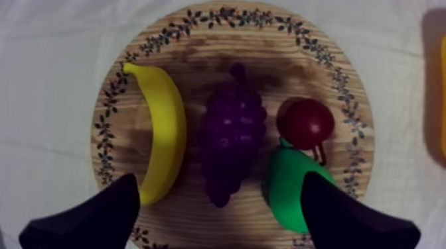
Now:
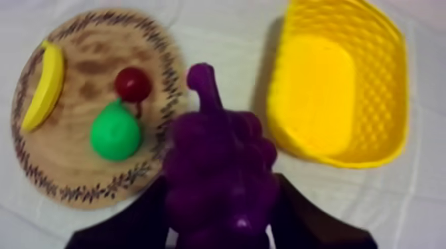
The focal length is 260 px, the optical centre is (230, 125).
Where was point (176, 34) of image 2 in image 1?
[334, 36]
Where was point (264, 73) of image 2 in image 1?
[430, 85]
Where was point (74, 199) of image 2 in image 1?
out of view
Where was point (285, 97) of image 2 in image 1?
out of view
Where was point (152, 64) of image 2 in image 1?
[321, 84]
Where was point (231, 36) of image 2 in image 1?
[394, 39]
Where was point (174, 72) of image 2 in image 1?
[352, 96]
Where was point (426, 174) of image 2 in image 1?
out of view
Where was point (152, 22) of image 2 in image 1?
[303, 23]
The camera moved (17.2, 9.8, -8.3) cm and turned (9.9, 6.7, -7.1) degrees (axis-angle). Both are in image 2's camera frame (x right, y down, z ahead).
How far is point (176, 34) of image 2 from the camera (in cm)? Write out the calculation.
Match in image 1: (334, 36)
Lens distortion: too large to triangulate
Estimated depth ≈ 36.4 cm
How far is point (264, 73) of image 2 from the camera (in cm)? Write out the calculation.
Match in image 1: (430, 85)
Lens distortion: too large to triangulate
Estimated depth ≈ 36.2 cm
